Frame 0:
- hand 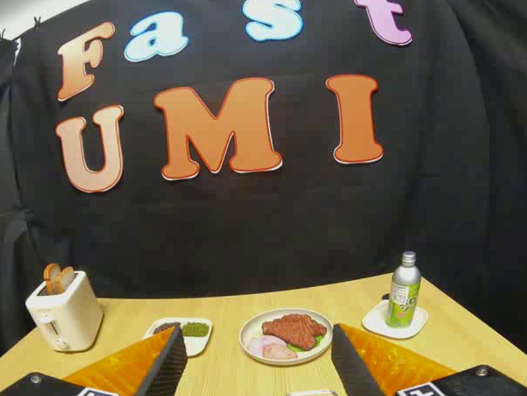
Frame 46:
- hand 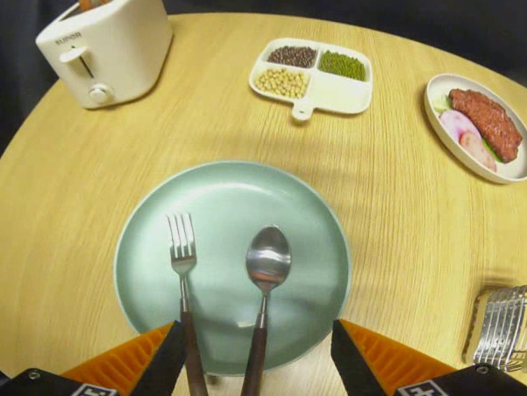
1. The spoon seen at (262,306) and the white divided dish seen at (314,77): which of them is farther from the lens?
white divided dish
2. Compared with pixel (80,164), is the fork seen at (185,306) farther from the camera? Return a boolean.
false
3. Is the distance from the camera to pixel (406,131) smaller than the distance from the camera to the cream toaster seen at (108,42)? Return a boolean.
false
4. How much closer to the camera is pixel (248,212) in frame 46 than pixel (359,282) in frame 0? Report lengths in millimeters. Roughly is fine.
540
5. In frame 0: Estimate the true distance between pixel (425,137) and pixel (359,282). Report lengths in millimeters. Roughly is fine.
565
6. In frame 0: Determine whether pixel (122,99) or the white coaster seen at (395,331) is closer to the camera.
white coaster seen at (395,331)
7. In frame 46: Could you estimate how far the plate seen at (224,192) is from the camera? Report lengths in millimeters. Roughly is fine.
279
